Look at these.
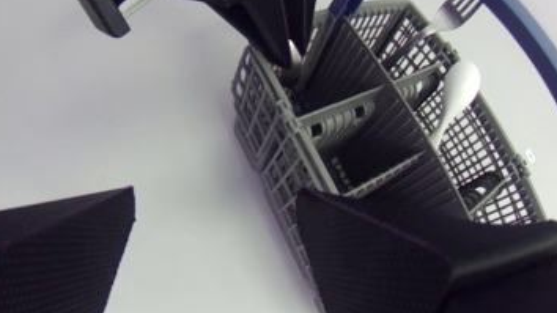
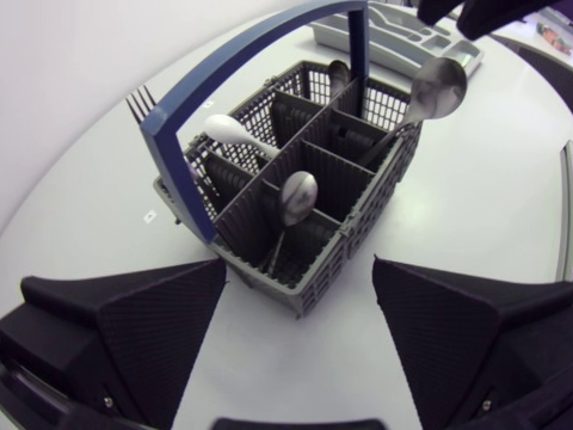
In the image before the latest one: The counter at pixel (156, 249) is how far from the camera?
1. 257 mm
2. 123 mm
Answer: 1
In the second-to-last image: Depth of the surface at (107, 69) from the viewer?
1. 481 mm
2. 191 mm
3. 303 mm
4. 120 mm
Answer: 3
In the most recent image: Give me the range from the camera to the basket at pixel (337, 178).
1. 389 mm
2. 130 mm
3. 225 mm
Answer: 3
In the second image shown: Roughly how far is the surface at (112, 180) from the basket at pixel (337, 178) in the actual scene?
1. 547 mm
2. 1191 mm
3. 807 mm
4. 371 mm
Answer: 4
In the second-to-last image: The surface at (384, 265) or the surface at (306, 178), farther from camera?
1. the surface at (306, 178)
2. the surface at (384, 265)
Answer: 1
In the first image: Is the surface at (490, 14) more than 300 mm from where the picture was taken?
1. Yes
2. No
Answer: 1
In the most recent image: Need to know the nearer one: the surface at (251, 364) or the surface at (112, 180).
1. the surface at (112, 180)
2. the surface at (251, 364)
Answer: 2
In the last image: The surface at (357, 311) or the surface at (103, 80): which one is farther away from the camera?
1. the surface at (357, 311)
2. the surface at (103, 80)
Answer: 2
